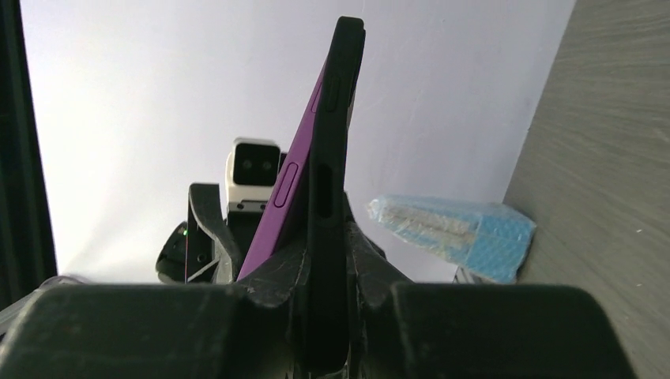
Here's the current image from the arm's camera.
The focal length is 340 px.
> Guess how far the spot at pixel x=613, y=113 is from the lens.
34.7 centimetres
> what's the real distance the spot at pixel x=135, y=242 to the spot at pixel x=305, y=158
80.7 centimetres
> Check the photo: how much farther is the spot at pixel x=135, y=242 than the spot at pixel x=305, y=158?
65.6 centimetres
